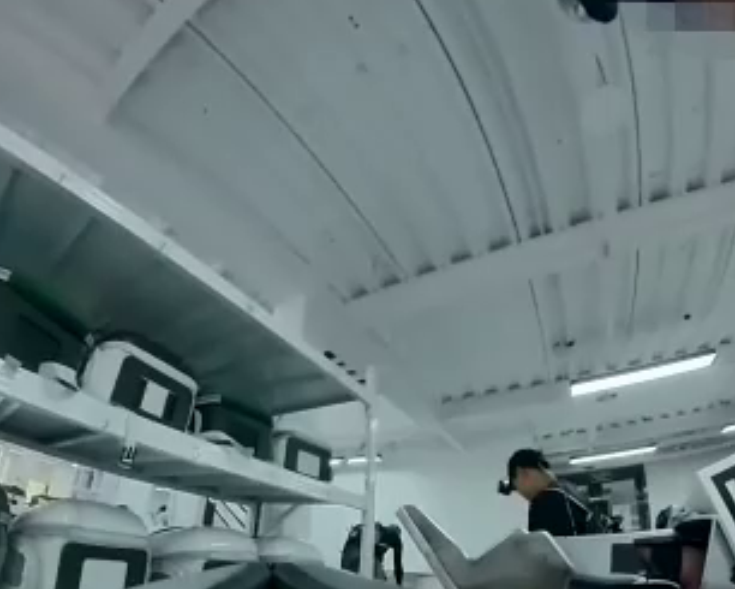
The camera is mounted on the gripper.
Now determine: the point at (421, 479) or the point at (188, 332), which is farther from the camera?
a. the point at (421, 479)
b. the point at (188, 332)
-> a. the point at (421, 479)
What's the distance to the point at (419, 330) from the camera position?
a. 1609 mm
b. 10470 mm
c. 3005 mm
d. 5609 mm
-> c. 3005 mm
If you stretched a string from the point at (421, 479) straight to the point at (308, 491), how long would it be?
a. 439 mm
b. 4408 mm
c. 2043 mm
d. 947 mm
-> b. 4408 mm
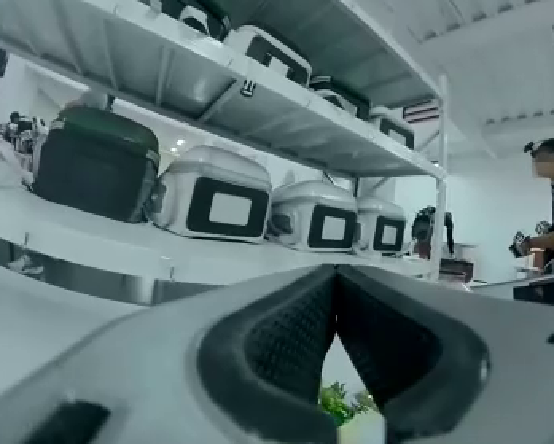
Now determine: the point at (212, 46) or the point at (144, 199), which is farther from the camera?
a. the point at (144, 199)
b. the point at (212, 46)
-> a. the point at (144, 199)
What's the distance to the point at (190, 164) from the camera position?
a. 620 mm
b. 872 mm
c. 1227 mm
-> a. 620 mm
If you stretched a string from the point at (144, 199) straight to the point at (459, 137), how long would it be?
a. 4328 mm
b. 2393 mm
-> a. 4328 mm
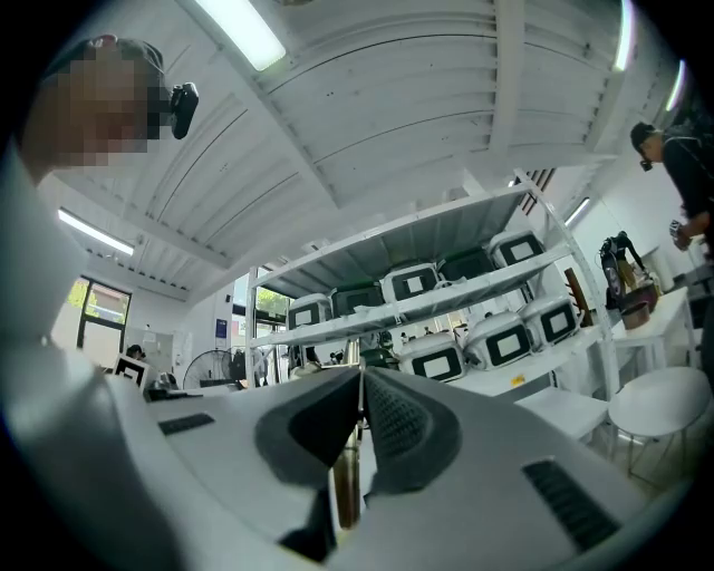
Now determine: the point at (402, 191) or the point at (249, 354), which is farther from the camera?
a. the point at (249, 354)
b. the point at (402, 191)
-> b. the point at (402, 191)
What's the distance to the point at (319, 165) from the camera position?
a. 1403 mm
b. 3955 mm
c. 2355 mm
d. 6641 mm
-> a. 1403 mm
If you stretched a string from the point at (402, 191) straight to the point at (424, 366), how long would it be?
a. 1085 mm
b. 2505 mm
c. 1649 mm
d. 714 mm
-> c. 1649 mm
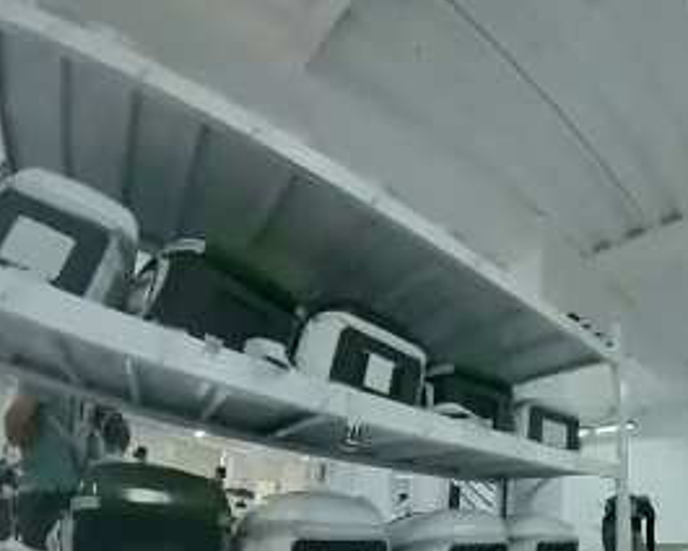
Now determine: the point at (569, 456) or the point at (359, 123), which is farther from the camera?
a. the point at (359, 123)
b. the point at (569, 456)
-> a. the point at (359, 123)
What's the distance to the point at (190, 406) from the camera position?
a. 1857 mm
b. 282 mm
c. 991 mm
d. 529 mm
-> c. 991 mm
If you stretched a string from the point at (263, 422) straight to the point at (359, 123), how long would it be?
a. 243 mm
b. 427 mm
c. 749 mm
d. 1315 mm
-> d. 1315 mm
